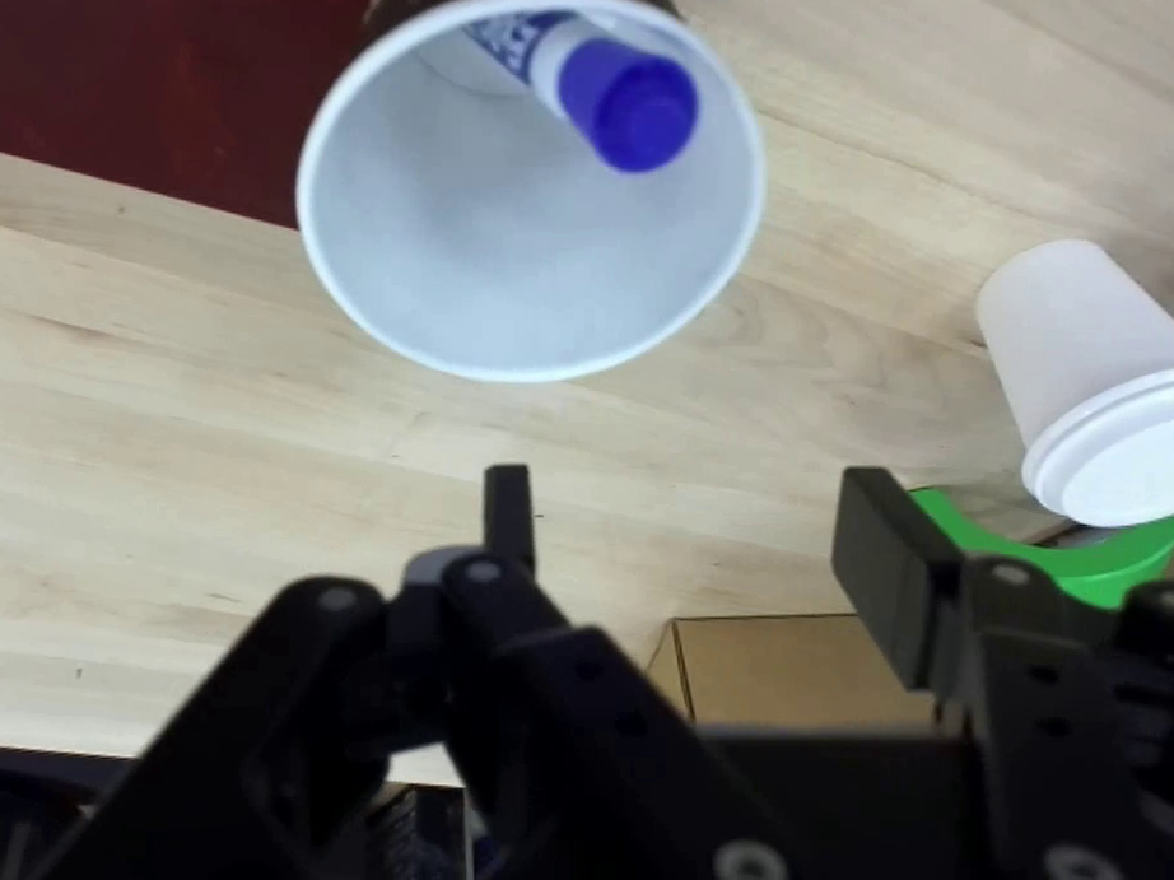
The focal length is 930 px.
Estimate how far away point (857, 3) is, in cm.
30.9
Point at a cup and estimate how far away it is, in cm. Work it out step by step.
Position in the image: (1144, 419)
Edge pixels: (1026, 486), (1168, 314)
Size in the image = sqrt((1168 - 1026)^2 + (486 - 314)^2) = 223 px
True size ≈ 8.5 cm
Depth = focal length * true size / size in the image = 930 * 8.5 / 223 = 35.4 cm
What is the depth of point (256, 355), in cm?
40.7
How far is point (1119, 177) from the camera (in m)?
0.373
